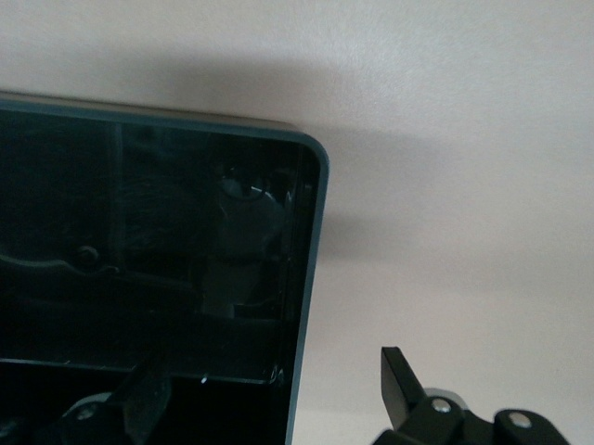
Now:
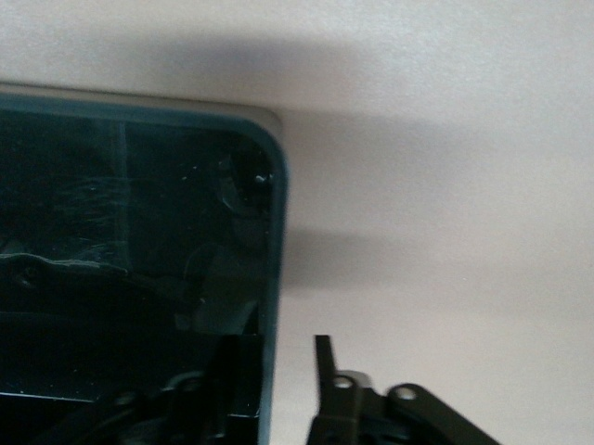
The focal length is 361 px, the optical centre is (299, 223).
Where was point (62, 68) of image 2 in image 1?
[132, 88]
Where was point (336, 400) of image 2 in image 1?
on the gripper
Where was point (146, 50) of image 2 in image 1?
[199, 76]
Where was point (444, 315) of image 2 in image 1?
[426, 291]
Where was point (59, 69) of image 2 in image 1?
[130, 89]
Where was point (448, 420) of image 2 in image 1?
on the gripper
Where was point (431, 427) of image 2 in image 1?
on the gripper
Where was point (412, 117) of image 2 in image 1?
[401, 132]
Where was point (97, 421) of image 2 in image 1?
on the gripper
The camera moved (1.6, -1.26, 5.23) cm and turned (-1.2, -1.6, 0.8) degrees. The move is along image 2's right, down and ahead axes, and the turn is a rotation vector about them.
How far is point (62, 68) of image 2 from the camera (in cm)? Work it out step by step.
Same point in image 1: (132, 88)
Lens distortion: small
Corrected for the turn = (132, 88) rotated by (1.2, 1.6, -0.8) degrees = (141, 83)
Disparity in x = 141 − 62 = 79 px
Pixels from centre = 141 − 299 = -158 px
Depth = (focal length × move right − pixels from centre × move ahead) / disparity = (361 × 1.6 − (-158) × 5.23) / 79 = (577.6 − (-826.34)) / 79 = 1403.94 / 79 = 17.8 cm
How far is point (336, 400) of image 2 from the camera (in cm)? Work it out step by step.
Same point in image 1: it moves with the camera, so can't triangulate
Depth by eye ≈ 10.7 cm
